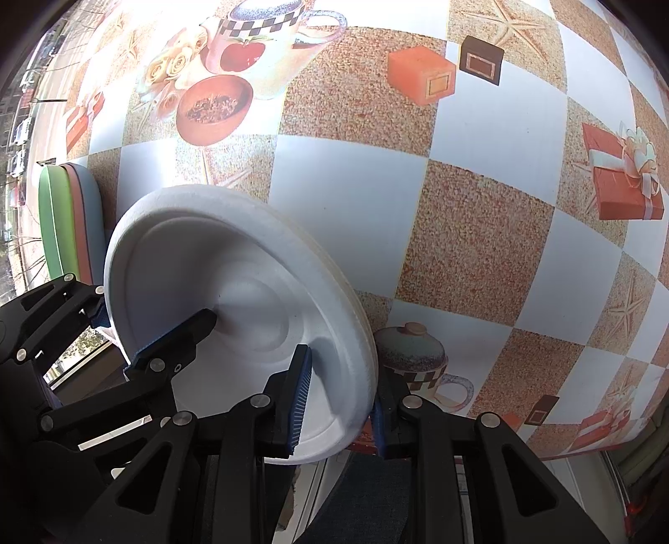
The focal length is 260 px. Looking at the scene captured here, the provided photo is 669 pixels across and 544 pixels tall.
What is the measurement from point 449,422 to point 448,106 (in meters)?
0.157

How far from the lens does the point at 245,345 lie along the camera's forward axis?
6.13 inches

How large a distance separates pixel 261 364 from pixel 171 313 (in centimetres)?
6.9

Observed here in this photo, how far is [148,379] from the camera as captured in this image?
0.095m

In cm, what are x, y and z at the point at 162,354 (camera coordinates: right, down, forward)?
(-9.1, 3.6, 11.0)

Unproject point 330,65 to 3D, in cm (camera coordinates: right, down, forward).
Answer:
(-0.3, -13.4, 11.5)

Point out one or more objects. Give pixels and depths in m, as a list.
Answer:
- plate (234,293): 0.144 m

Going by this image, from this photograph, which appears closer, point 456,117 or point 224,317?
point 456,117

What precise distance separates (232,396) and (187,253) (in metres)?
0.099

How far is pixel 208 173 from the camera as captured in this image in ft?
0.509

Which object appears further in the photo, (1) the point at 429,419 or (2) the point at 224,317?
(2) the point at 224,317

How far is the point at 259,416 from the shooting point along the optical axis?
7.1cm

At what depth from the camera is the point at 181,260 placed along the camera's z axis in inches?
5.07

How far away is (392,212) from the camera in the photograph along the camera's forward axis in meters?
0.143

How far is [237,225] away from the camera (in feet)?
0.242

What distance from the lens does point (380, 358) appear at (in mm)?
176

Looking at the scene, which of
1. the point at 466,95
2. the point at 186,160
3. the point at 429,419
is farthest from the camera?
the point at 186,160

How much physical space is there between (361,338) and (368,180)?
0.316 ft
